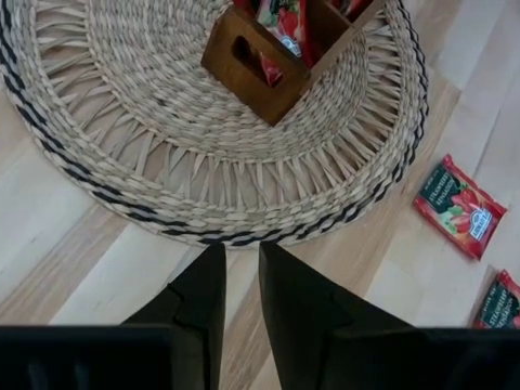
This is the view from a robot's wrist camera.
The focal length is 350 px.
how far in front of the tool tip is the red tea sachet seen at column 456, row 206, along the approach The red tea sachet seen at column 456, row 206: 18.7 cm.
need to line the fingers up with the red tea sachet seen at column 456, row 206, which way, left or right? Hmm, right.
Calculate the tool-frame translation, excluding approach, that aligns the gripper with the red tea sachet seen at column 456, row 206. It's 20.2 cm right and 5.4 cm down in the gripper's frame.
